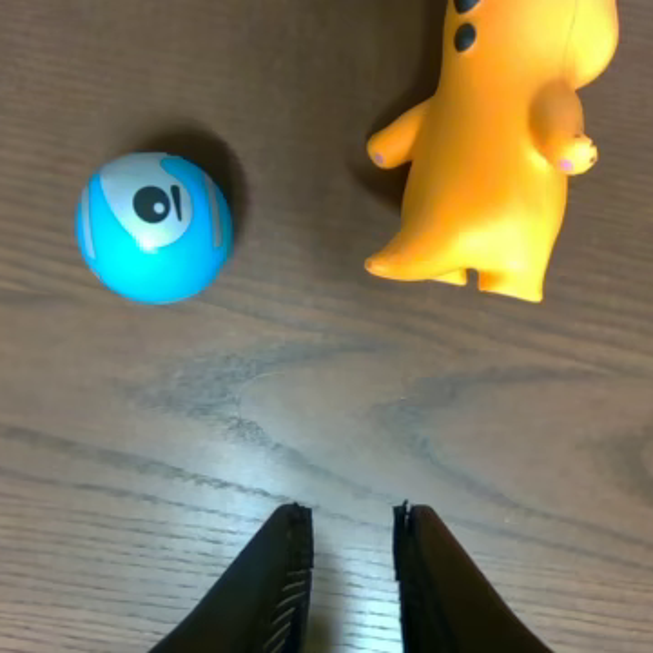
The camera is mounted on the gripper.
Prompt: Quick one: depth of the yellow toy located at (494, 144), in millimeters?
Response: That's 208mm.

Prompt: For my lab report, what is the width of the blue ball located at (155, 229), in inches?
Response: Close to 2.2in.

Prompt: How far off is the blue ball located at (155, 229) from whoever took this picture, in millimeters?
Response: Maybe 208mm.

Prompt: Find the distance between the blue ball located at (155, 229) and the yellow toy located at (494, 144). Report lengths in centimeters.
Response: Somewhere around 12.3cm.

